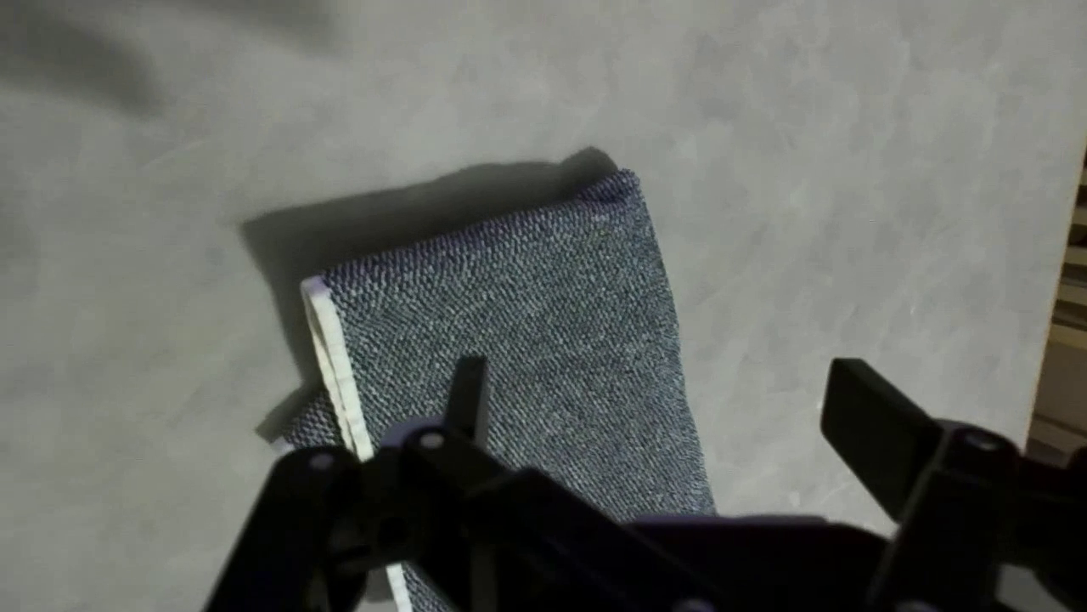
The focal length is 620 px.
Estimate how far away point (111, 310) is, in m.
0.263
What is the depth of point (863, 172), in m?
0.458
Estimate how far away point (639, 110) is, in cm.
35.2
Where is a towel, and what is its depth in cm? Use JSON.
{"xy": [526, 314], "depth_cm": 32.2}
